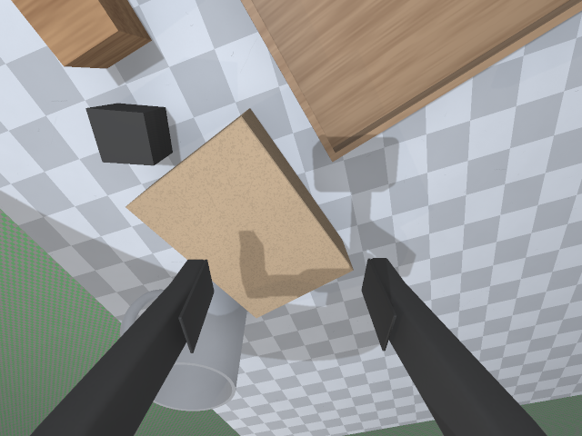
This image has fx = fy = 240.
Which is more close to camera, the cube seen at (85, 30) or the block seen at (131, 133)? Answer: cube
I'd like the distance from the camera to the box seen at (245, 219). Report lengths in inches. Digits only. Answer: 7.4
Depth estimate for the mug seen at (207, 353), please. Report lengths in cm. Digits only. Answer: 20.4
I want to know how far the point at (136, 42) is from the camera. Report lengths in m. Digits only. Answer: 0.160
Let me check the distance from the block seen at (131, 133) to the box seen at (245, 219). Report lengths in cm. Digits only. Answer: 9.8
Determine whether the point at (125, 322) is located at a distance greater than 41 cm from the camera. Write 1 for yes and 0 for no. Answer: 0
